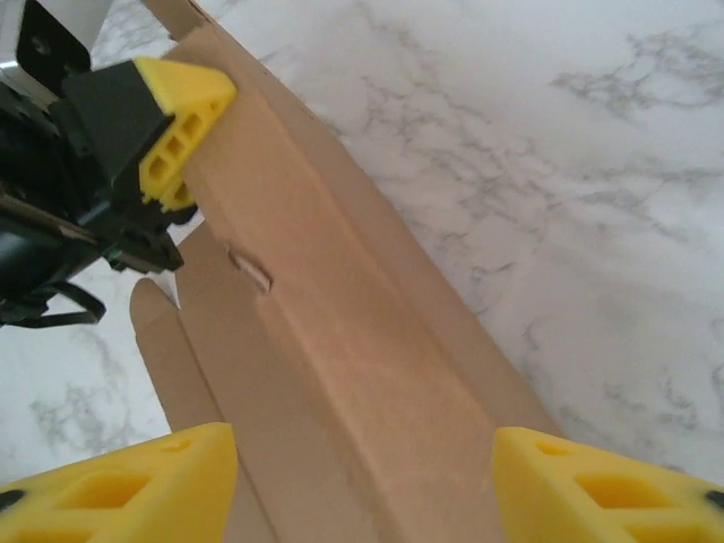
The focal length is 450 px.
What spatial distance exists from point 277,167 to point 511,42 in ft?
0.817

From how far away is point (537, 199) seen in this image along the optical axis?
1.003ft

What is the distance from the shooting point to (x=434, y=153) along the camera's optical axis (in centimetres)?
34.3

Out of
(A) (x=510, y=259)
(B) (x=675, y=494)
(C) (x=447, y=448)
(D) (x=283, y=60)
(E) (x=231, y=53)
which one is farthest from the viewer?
(D) (x=283, y=60)

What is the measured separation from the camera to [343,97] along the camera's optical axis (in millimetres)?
388

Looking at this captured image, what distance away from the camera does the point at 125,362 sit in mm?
420

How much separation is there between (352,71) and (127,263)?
0.267 meters

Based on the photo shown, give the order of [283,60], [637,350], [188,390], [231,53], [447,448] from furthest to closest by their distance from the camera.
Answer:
[283,60] → [188,390] → [637,350] → [231,53] → [447,448]

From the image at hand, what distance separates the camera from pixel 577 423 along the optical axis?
10.59 inches

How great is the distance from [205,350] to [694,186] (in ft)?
1.204

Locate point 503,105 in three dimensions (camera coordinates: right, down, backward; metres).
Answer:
(0.106, -0.126, -0.329)

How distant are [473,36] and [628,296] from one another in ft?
0.755

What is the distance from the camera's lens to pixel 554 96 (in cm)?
31.6

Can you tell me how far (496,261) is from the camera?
12.14 inches

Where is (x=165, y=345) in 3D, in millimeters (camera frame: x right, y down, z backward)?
(-171, 61, -386)

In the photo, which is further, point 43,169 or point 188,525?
point 43,169

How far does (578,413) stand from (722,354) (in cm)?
8.4

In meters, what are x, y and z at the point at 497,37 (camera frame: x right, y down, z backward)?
(0.105, -0.184, -0.343)

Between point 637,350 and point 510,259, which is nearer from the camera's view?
point 637,350

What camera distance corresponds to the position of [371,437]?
6.28 inches

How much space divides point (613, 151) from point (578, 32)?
97 millimetres

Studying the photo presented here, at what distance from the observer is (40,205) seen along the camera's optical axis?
172 mm

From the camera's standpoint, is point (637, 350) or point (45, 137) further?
point (637, 350)
